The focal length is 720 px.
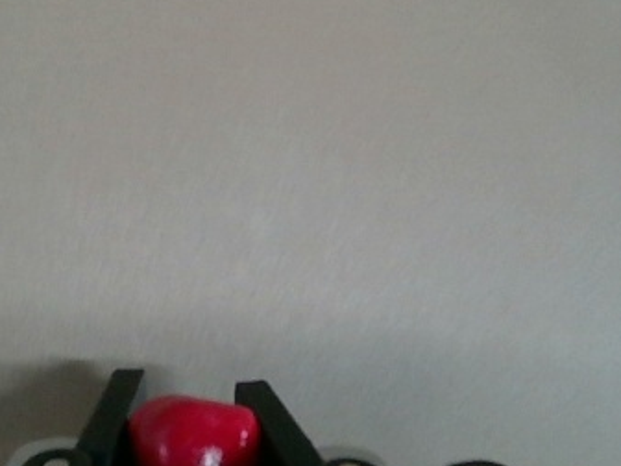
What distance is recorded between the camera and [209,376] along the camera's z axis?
0.579 ft

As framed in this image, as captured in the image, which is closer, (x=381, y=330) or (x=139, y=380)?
(x=139, y=380)

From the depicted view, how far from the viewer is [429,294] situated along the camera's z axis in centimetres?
20.8

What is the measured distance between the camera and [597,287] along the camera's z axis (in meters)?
0.238

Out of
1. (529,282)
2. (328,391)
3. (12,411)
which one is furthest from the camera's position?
(529,282)

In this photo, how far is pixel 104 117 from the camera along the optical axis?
0.168 metres

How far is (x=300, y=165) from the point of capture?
0.627 feet

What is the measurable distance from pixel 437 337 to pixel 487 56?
0.286 feet

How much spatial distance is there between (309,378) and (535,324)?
7.7 centimetres

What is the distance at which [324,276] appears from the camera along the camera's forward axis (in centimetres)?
19.2

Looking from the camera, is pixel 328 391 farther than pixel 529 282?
No

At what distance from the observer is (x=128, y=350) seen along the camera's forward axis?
16.8 cm

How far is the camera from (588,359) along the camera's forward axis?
234 millimetres

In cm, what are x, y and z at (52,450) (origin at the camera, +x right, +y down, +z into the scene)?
(-4.5, 3.8, 12.4)

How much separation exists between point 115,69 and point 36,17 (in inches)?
0.87

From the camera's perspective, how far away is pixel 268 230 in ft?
0.610

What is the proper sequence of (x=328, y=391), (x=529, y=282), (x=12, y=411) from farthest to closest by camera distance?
1. (x=529, y=282)
2. (x=328, y=391)
3. (x=12, y=411)

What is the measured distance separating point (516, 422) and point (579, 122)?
97 millimetres

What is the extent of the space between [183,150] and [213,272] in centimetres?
3.1

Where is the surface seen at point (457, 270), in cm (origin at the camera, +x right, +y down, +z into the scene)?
(4.2, 1.0, 21.3)

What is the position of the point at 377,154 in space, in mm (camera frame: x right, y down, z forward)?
(18, -22, 203)

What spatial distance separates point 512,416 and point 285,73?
0.391 ft
